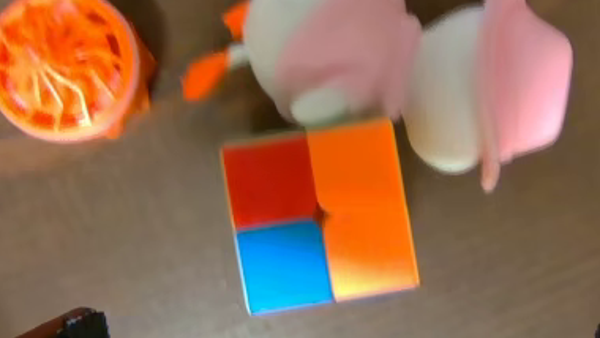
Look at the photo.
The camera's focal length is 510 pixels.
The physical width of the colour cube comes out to 4.9 centimetres.
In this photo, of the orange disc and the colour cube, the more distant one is the orange disc.
